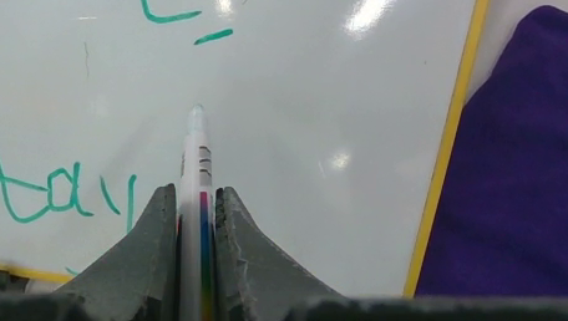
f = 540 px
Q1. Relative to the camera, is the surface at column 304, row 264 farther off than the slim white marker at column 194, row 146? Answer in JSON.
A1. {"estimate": true}

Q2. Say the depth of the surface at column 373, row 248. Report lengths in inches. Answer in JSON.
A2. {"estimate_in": 12.6}

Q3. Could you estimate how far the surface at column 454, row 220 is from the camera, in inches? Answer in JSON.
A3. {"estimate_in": 15.0}

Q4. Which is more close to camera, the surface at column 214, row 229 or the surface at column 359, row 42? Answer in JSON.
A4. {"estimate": "surface at column 214, row 229"}

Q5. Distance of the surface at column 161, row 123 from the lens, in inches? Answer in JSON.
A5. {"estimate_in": 11.5}

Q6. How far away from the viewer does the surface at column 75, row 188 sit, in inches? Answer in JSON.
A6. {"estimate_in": 12.0}

